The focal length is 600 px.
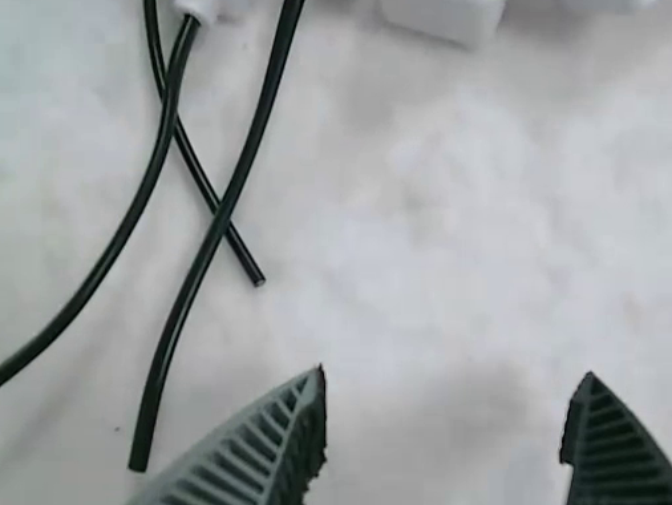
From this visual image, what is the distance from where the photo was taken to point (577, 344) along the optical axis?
0.127 meters

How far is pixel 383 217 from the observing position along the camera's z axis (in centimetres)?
13.6

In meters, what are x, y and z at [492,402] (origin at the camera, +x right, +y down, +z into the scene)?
(0.033, 0.032, 0.128)

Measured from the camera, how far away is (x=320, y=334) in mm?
134

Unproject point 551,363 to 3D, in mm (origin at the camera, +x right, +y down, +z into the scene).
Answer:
(46, 24, 128)

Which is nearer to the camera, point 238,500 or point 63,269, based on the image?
point 238,500

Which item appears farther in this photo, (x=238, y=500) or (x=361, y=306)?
(x=361, y=306)

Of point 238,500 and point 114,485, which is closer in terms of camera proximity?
point 238,500

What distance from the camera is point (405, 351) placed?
0.132 meters

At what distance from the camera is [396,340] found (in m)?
0.132

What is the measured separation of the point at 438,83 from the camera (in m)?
0.137

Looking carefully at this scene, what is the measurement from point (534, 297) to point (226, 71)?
0.086m

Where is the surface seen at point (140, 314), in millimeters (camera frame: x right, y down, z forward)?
(-44, 14, 137)

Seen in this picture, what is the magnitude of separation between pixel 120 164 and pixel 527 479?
0.114 m

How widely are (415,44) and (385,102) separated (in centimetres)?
1.5

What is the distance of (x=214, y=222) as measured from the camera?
13.5 centimetres

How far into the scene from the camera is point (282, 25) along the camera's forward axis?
0.138 metres

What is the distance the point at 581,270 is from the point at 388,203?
4.4cm

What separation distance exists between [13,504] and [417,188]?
11.7cm

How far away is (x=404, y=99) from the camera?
138 mm

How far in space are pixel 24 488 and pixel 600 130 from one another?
152mm
